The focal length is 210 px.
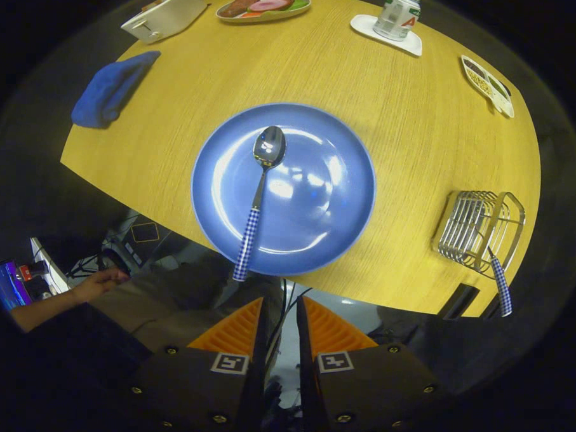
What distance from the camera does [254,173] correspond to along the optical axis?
0.791ft

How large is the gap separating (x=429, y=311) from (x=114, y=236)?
1.623m

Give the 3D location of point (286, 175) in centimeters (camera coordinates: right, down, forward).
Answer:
(-0.2, -5.5, 24.0)

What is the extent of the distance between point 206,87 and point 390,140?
278 mm

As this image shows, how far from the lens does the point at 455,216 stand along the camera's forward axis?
0.201 metres

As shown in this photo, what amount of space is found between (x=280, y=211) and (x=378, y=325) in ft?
4.357

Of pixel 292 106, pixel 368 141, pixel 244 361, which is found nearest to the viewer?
pixel 244 361

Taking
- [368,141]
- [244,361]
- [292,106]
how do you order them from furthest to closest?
[368,141] → [292,106] → [244,361]

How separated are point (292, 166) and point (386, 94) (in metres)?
0.186

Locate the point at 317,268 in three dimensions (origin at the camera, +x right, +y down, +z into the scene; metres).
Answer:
(0.032, 0.064, 0.216)

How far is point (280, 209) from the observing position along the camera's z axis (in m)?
0.243

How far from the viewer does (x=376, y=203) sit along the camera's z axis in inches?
9.44

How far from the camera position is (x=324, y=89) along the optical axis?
0.750 ft

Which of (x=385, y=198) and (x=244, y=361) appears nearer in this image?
(x=244, y=361)

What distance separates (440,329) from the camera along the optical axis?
780 mm

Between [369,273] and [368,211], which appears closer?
[368,211]

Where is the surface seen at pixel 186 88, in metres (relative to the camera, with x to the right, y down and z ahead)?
(-0.159, -0.233, 0.240)

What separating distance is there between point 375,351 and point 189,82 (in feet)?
1.340

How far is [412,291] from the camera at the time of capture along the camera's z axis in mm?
248

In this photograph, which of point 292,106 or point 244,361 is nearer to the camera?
point 244,361

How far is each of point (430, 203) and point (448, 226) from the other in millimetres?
45

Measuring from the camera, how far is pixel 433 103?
0.213 meters

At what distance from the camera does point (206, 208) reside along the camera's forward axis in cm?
23.6
